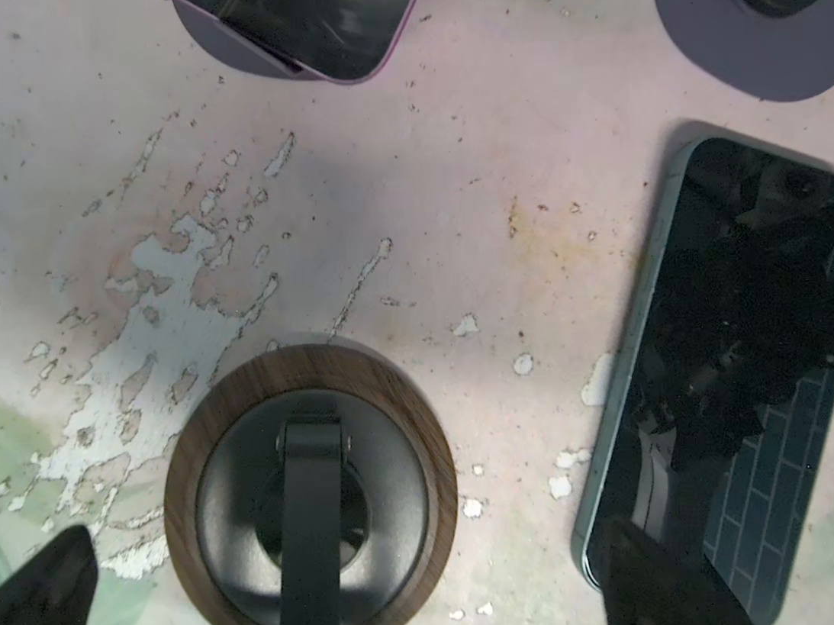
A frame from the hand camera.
**Question:** If you covered the half of the photo that doesn't show the phone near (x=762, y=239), which half would stay visible, left or right?
A) right
B) left
**Answer:** A

**Question:** Which side of the gripper, right or left, faces toward the phone in the camera image?
A) right
B) left
**Answer:** A

